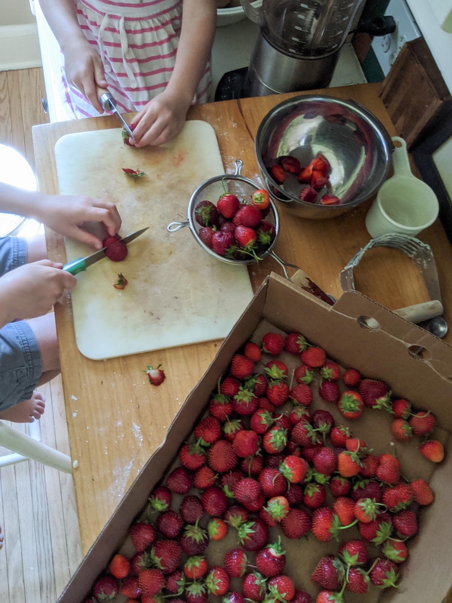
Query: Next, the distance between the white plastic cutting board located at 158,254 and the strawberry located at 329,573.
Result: 0.521 metres
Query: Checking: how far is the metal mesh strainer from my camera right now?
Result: 0.925 metres
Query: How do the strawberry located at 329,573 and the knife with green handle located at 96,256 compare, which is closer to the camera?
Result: The strawberry
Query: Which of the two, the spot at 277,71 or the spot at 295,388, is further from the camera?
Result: The spot at 277,71
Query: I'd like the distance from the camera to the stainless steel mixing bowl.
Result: 0.955 metres
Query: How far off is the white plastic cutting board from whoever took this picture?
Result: 0.880 metres
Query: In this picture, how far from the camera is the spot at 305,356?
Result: 0.835 metres
